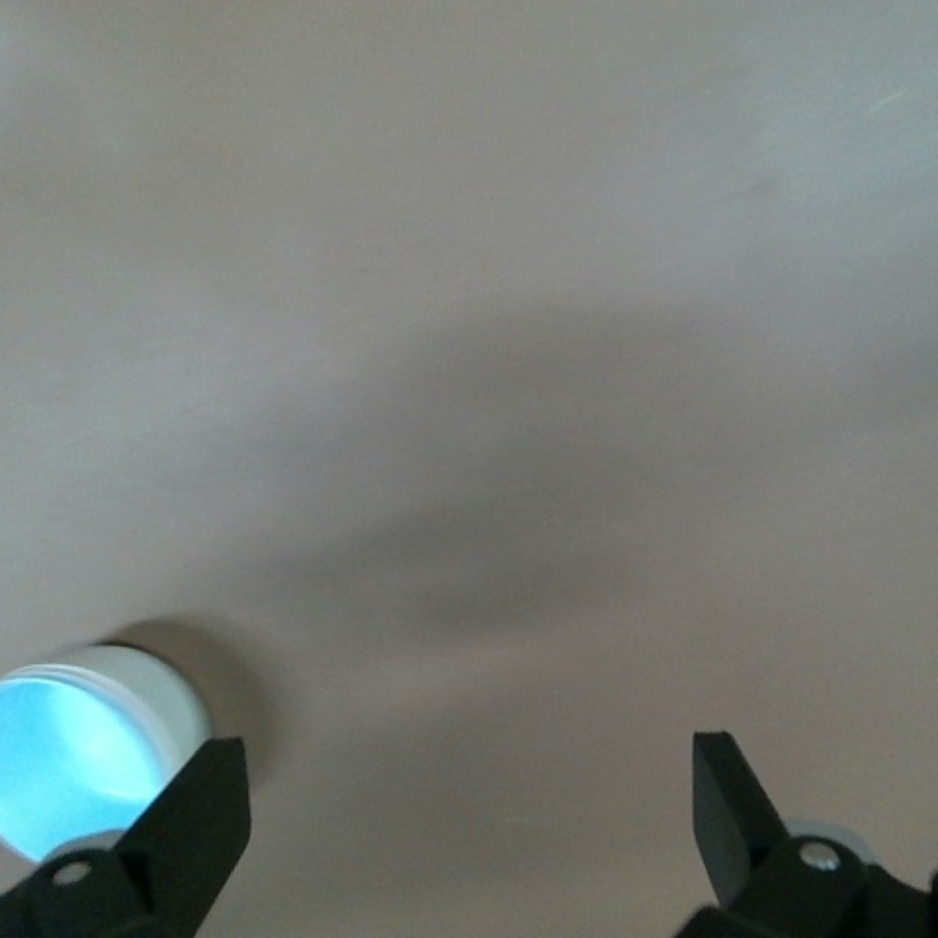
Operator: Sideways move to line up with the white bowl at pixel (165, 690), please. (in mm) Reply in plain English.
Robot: Taken left-right from the claw, the white bowl at pixel (165, 690) is located 179 millimetres left.
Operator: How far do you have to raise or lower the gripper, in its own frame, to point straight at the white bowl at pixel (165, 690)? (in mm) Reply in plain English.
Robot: The gripper's vertical error to the white bowl at pixel (165, 690), expressed in its own frame, is 86 millimetres down.
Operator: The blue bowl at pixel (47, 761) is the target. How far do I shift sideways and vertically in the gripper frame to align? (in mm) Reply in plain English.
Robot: The in-plane displacement from the gripper axis to the blue bowl at pixel (47, 761) amounts to 248 millimetres left and 128 millimetres down.
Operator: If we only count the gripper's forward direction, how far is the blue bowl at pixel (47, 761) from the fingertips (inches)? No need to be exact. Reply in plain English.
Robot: The gripper's remaining advance to be level with the blue bowl at pixel (47, 761) is 9 inches.
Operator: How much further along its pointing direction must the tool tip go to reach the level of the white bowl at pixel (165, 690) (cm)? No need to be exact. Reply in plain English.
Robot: Ignoring sideways offset, the white bowl at pixel (165, 690) is ahead of the fingertips along the gripper's pointing direction by 24 centimetres.
